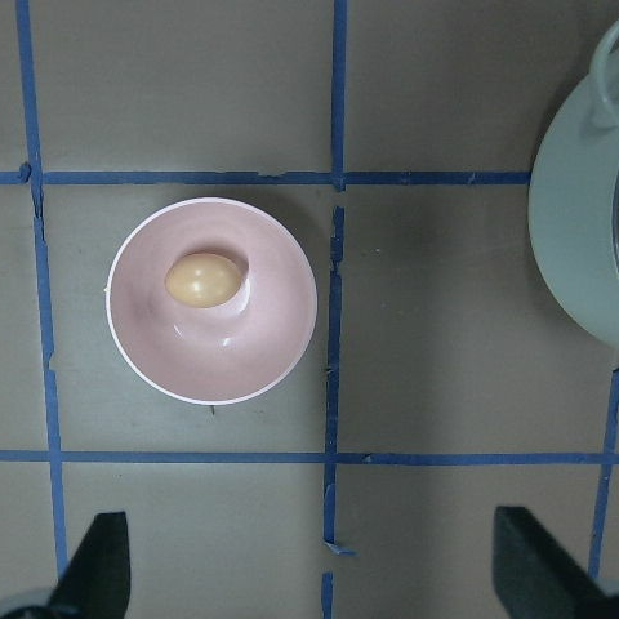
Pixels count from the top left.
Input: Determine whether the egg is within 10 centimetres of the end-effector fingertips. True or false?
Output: false
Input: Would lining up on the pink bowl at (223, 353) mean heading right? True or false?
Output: false
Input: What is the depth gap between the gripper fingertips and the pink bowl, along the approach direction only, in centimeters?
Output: about 32.1 centimetres
